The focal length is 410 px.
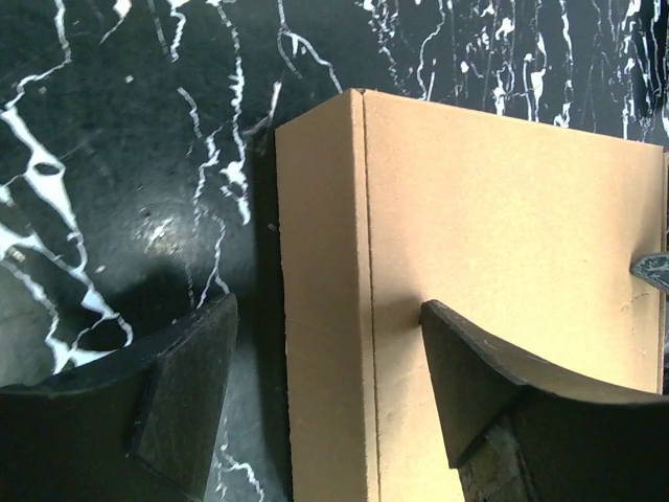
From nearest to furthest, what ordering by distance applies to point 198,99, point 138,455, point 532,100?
point 138,455 < point 198,99 < point 532,100

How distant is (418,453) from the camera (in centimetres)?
15.6

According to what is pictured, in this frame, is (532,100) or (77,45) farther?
(532,100)

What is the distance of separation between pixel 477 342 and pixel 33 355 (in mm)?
143

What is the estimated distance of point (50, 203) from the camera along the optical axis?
138 millimetres

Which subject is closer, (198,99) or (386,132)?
(386,132)

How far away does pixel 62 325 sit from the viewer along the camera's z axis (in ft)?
0.46

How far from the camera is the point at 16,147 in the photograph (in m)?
0.13

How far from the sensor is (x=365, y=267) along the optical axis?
138 millimetres

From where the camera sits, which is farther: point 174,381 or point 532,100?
point 532,100

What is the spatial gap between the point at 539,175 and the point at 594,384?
0.14 metres

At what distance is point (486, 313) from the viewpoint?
6.86 inches

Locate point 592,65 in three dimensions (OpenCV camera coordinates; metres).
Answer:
(0.213, -0.157, 0.335)

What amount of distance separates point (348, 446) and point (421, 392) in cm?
3.3

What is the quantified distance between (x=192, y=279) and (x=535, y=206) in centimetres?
15.7

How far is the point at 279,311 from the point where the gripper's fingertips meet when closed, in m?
0.04

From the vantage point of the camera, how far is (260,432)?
0.18 metres

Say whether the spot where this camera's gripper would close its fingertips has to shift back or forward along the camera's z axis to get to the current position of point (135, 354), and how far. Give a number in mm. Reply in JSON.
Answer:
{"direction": "back", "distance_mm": 58}

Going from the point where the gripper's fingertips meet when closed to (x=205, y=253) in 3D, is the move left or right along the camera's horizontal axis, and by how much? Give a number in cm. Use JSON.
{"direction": "left", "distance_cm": 5.2}

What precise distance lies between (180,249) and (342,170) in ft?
0.24

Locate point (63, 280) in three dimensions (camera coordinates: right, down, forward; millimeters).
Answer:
(-95, 9, 141)

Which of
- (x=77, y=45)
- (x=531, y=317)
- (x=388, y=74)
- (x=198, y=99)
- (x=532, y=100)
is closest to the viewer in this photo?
(x=77, y=45)

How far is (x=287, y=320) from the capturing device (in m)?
0.18

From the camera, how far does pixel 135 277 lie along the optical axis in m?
0.15

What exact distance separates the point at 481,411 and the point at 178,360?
6.9 cm

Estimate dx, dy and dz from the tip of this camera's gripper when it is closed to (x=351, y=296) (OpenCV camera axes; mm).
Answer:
(7, -5, -8)

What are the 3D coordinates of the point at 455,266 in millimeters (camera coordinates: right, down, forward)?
(47, 4, 162)
